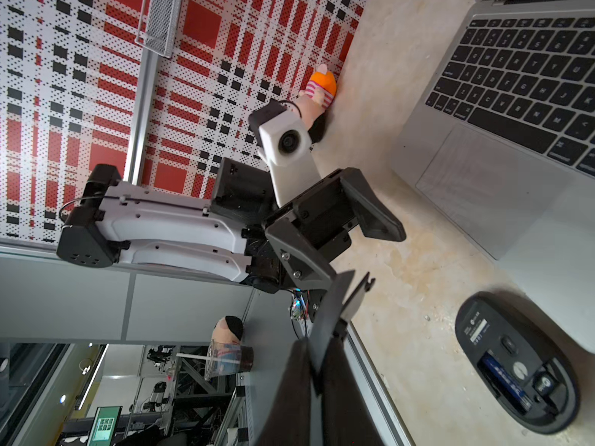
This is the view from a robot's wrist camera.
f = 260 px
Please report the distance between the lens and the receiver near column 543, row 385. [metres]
0.167 metres.
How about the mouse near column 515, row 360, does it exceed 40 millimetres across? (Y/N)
Y.
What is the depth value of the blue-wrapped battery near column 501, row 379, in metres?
0.196 metres.
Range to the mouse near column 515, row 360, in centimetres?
18.4 centimetres.
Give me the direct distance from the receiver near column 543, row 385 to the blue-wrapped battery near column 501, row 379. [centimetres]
3.2 centimetres.
